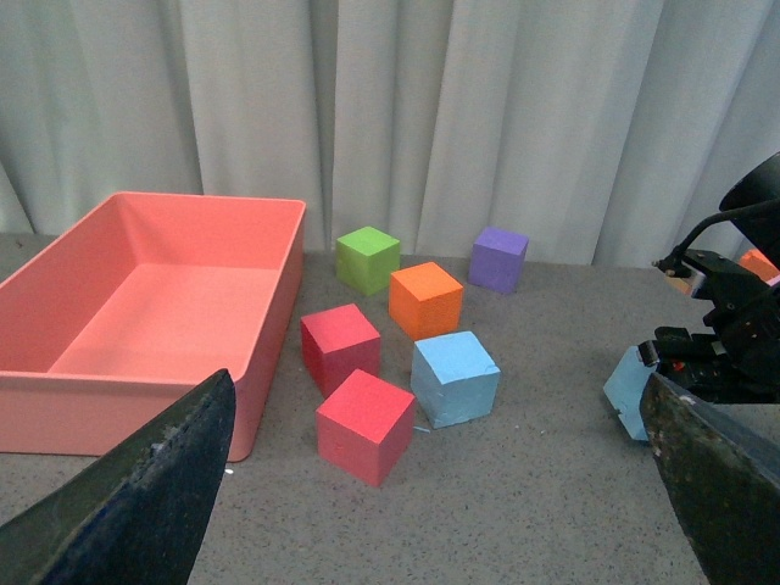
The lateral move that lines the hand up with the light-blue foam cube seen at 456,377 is 0.049m right.
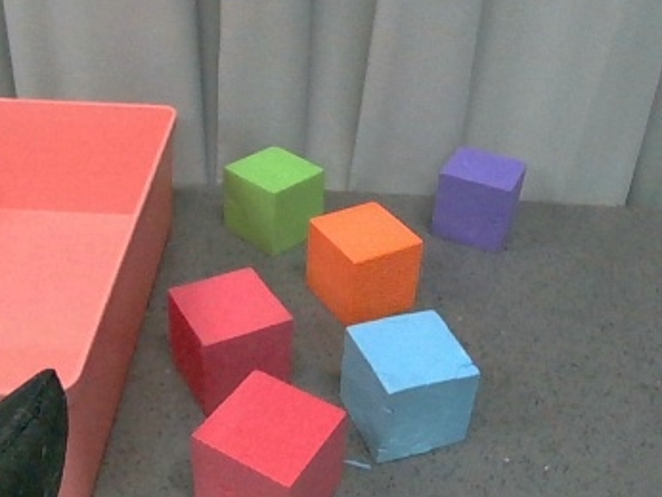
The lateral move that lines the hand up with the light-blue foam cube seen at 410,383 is 0.047m right.
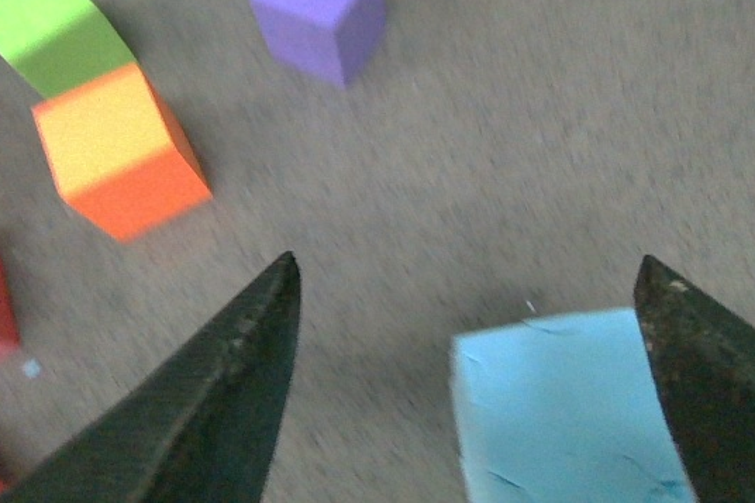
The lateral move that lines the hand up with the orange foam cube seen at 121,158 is 0.153m left.
